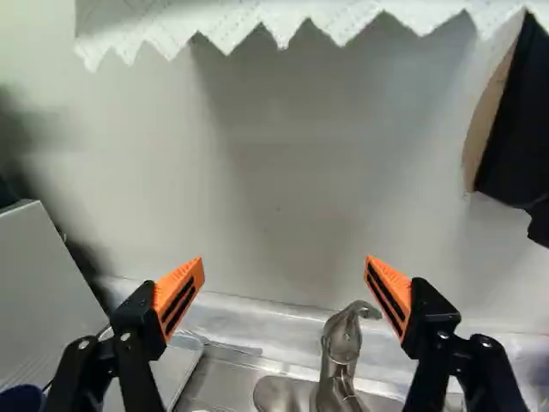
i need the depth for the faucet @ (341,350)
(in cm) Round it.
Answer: 24 cm.
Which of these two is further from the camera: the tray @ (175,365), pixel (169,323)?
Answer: The tray @ (175,365).
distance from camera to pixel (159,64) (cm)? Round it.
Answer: 26 cm.
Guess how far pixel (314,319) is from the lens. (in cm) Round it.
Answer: 37 cm.
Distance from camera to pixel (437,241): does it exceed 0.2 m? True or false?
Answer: True.
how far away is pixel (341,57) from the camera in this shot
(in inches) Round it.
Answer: 9 in.
